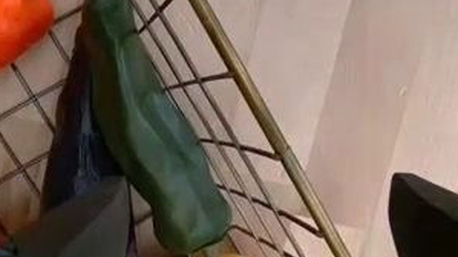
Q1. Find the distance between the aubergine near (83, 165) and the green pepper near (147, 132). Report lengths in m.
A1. approx. 0.032 m

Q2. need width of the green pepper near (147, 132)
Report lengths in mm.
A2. approx. 32 mm

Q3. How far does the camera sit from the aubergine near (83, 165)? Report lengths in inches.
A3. approx. 8.3 in

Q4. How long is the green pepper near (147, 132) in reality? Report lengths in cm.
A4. approx. 11.7 cm

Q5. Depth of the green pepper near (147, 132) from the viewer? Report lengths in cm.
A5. approx. 20.5 cm

